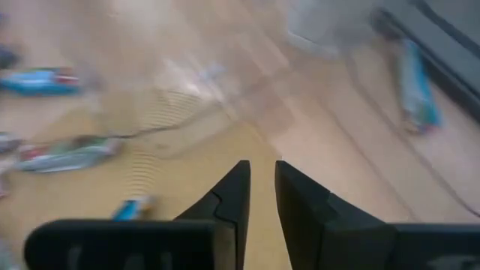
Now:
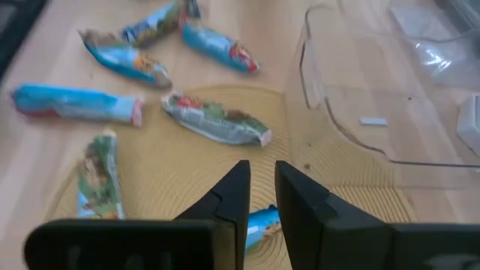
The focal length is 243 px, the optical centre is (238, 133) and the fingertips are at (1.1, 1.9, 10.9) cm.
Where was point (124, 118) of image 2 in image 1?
out of view
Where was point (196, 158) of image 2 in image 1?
[68, 192]
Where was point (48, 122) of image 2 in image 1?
out of view
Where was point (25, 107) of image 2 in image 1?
out of view
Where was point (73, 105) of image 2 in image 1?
out of view
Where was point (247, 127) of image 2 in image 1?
[90, 146]
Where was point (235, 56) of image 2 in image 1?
[61, 84]
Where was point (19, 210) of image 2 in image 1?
out of view
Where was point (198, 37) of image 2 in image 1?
[20, 85]
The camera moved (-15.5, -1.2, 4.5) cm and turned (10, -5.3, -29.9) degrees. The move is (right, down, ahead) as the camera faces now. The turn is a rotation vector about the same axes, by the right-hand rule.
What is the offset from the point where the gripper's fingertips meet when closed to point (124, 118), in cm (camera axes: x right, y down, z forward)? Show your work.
Match in image 1: out of view, so can't triangulate
Depth: about 25.9 cm
Right of the camera = (x - centre x) * depth / focal length = (124 - 238) * 25.9 / 243 = -12.2 cm
Down from the camera = (y - centre y) * depth / focal length = (118 - 133) * 25.9 / 243 = -1.6 cm
From the fingertips = (right, down, depth) - fingertips = (-12.2, -1.6, 25.9) - (1.1, 1.9, 10.9) = (-13.3, -3.5, 15.0) cm
Between the fingers? no
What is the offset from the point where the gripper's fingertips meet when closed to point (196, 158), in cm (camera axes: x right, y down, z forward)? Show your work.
Match in image 1: (68, 192)
Lens distortion: small
Without the rotation = (68, 192) rotated by (-10, 5.3, 29.9) degrees = (78, 146)
Disparity in x = 78 - 196 = -118 px
Pixels from centre = 78 - 238 = -160 px
Depth = (focal length * move right - pixels from centre * move ahead) / disparity = (243 * (-15.5) - (-160) * 4.5) / (-118) = (-3766.5 - (-720)) / (-118) = -3046.5 / (-118) = 25.8 cm
Right of the camera = (x - centre x) * depth / focal length = (196 - 238) * 25.8 / 243 = -4.5 cm
Down from the camera = (y - centre y) * depth / focal length = (158 - 133) * 25.8 / 243 = 2.7 cm
From the fingertips = (right, down, depth) - fingertips = (-4.5, 2.7, 25.8) - (1.1, 1.9, 10.9) = (-5.6, 0.8, 14.9) cm
Between the fingers? no
